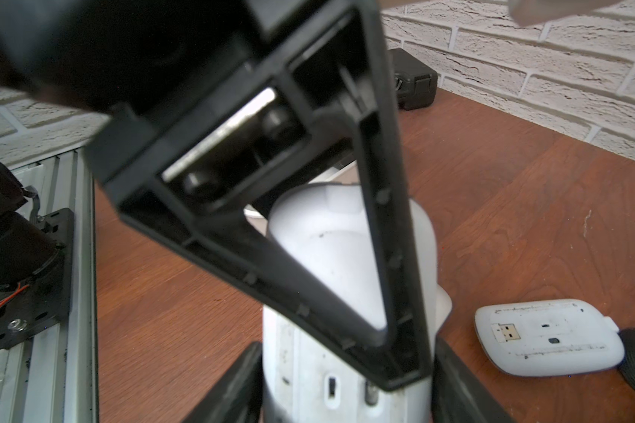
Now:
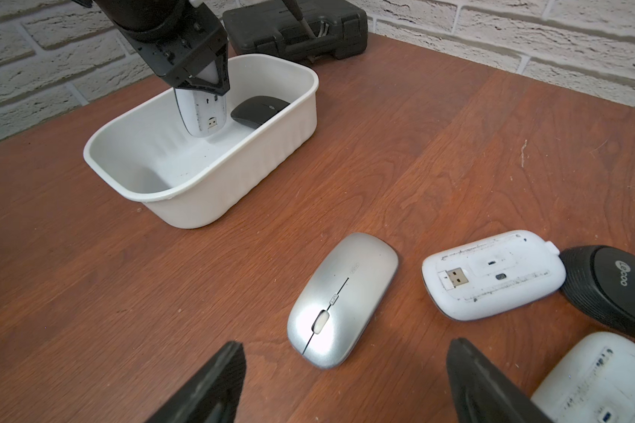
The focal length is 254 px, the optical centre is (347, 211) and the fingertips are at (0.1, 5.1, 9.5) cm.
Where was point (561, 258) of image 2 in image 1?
[621, 336]
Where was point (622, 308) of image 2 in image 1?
out of view
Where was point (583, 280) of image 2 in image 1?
out of view
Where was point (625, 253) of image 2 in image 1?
out of view
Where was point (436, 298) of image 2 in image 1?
[487, 347]
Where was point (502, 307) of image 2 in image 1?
[553, 370]
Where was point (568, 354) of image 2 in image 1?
out of view
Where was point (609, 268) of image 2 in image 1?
out of view
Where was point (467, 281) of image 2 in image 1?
[519, 338]
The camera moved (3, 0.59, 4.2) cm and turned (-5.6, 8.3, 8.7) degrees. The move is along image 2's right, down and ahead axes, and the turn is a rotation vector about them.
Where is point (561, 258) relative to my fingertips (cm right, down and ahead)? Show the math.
Match in image 1: (621, 336)
Lens distortion: small
With the camera's turn undone = (621, 336) rotated by (5.6, -8.3, -8.7) degrees = (556, 260)
Disparity in x = 556 - 561 = -5 px, too small to triangulate
Depth by eye: about 21.6 cm
Right of the camera: about 18.3 cm
Down from the camera: about 3.8 cm
From the fingertips = (right, down, depth) - fingertips = (18.3, 3.8, 21.6) - (0.1, 5.1, 9.5) = (18.2, -1.3, 12.1) cm
If I closed now, would that point be between the fingertips? no
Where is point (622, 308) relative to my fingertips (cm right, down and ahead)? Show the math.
Match in image 1: out of view, so can't triangulate
Depth by eye: about 18.0 cm
Right of the camera: about 19.6 cm
Down from the camera: about 6.5 cm
From the fingertips = (right, down, depth) - fingertips = (19.6, 6.5, 18.0) - (0.1, 5.1, 9.5) = (19.5, 1.4, 8.5) cm
If I closed now, would that point be between the fingertips? no
